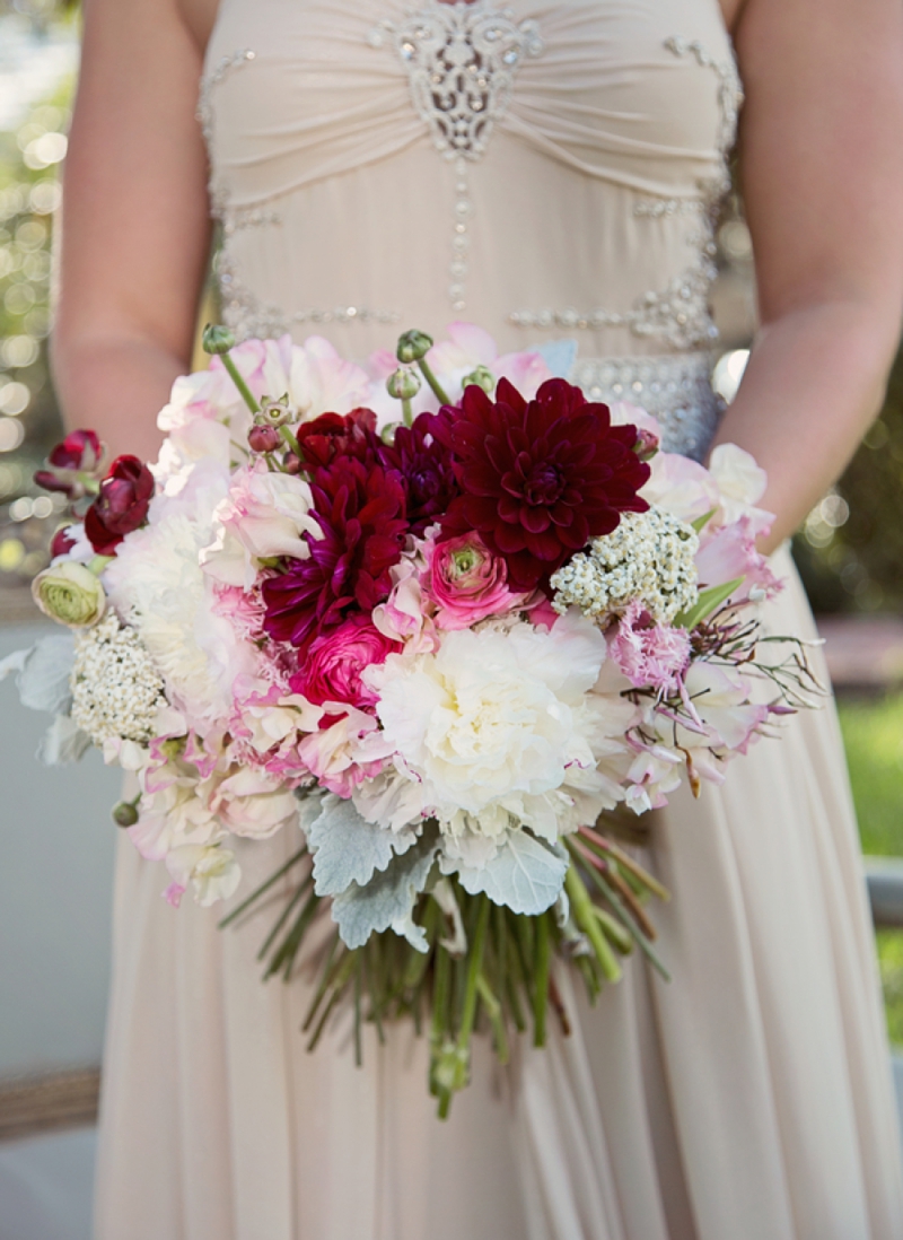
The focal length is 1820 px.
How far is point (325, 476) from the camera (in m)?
0.85
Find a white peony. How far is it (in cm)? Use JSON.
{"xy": [181, 600], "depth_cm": 88.7}
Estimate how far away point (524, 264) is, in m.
1.23
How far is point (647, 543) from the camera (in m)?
0.85
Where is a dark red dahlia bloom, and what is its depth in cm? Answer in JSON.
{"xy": [541, 473], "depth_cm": 83.3}
